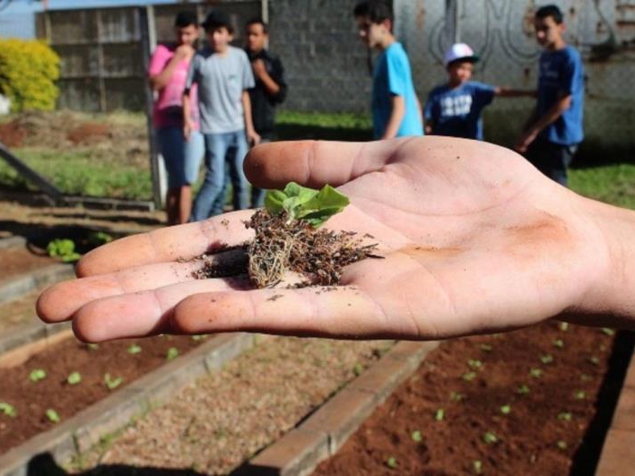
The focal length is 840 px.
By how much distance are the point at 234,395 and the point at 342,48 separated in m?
11.2

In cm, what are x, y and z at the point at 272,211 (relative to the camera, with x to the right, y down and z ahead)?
(-13, -8, 248)

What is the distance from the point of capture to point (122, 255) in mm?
2212

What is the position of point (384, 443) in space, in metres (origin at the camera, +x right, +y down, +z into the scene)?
(0.32, 0.97, 3.99)

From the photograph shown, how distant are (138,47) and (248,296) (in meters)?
14.0

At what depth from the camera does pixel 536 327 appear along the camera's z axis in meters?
5.45

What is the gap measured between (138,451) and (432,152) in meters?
2.21

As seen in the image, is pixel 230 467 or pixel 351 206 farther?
pixel 230 467

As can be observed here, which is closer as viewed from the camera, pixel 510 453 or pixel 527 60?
pixel 510 453

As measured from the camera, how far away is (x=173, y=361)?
4732 millimetres

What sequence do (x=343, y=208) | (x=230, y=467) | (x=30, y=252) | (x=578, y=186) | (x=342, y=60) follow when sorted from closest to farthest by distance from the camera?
(x=343, y=208)
(x=230, y=467)
(x=30, y=252)
(x=578, y=186)
(x=342, y=60)

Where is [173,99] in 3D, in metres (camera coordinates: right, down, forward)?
(-1.24, -1.20, 7.23)

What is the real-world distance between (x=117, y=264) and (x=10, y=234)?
6.43 metres

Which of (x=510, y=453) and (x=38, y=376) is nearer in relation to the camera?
(x=510, y=453)

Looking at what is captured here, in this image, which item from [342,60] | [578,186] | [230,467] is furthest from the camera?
[342,60]

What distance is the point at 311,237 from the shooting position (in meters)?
2.34

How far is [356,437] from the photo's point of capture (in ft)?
13.2

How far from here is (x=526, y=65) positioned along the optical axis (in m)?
11.7

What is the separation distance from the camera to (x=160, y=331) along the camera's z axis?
73.9 inches

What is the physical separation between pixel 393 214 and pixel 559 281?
0.60m

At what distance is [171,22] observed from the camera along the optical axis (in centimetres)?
1238

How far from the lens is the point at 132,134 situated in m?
14.3

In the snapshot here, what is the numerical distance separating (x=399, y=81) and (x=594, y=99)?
262 inches
